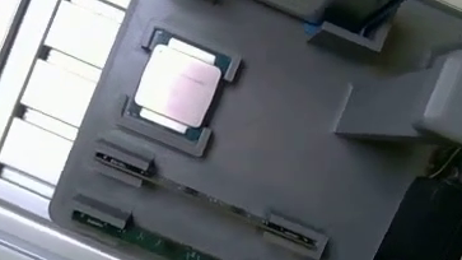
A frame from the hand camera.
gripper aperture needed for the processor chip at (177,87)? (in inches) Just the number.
1.7
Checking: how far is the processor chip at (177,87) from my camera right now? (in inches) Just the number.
11.4
